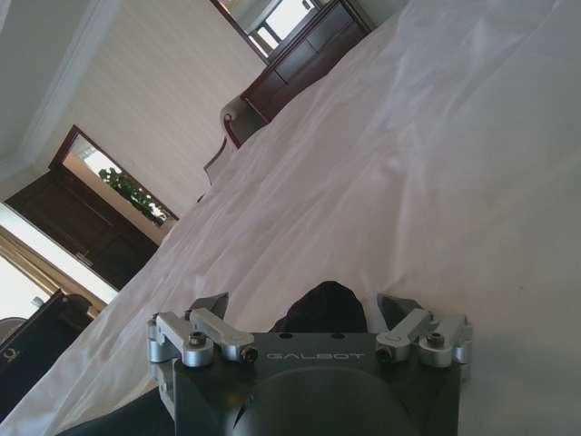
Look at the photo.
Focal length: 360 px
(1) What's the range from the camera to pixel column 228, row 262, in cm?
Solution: about 45.5 cm
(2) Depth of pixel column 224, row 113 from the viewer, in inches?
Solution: about 117.5 in
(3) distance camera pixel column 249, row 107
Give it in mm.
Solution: about 3193 mm
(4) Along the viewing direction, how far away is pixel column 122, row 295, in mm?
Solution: about 856 mm
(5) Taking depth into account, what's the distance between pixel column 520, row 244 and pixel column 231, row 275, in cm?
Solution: about 31.6 cm
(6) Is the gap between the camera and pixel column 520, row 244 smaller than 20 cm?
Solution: yes
